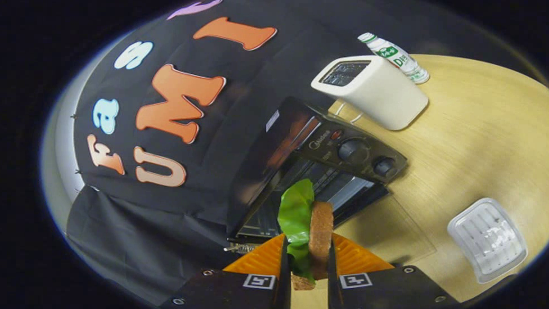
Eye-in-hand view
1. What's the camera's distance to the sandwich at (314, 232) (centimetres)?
10.8 cm
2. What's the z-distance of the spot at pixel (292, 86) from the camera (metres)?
0.615 m
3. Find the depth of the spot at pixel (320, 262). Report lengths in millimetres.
101 mm
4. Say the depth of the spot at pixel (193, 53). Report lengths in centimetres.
47.5 cm
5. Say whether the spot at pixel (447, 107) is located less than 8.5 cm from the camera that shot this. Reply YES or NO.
NO
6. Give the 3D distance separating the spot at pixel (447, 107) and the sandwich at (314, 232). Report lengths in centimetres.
31.4 cm
